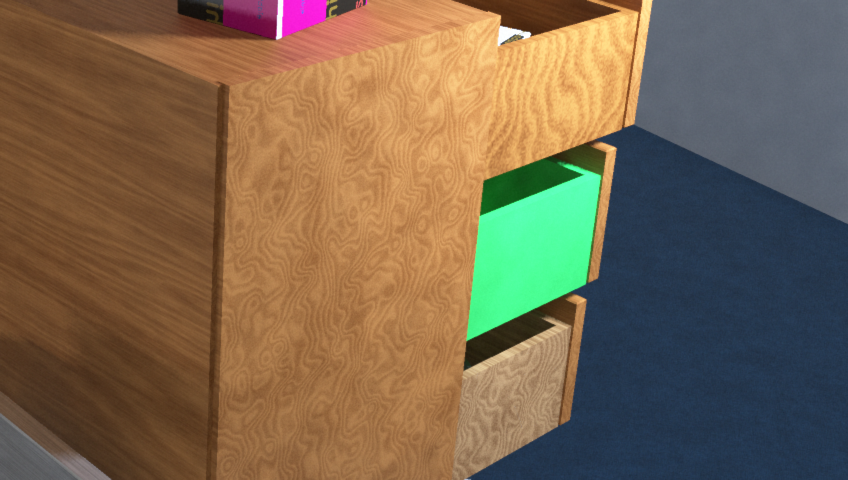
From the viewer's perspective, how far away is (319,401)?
93.4 centimetres

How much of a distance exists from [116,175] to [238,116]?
0.10 meters

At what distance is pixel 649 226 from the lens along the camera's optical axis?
3.87m

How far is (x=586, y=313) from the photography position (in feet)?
11.21

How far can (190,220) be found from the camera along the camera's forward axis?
2.736 feet

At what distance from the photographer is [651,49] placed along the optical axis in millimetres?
4402

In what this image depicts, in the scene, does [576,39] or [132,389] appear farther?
[576,39]

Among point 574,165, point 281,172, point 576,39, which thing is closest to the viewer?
point 281,172

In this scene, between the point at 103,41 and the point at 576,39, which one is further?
the point at 576,39

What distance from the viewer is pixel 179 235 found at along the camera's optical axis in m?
0.84

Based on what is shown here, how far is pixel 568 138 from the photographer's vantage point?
1070 mm

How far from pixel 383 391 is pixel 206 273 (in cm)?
18.4

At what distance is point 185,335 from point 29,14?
0.20m

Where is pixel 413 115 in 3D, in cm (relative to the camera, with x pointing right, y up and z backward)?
(-0.6, 7.1, -90.9)

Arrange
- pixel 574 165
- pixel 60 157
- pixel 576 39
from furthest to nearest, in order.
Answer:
pixel 574 165 > pixel 576 39 > pixel 60 157

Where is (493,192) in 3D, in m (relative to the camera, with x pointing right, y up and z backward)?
(0.051, 0.035, -1.179)

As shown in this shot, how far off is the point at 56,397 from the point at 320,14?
0.29 meters

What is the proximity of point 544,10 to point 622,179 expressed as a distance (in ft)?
9.96

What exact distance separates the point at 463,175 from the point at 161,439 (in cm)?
23.8

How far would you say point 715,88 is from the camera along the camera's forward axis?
4244 millimetres

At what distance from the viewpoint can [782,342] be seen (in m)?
3.37

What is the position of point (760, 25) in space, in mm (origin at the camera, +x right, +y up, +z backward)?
(861, 549, -4080)

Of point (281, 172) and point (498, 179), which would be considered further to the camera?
point (498, 179)
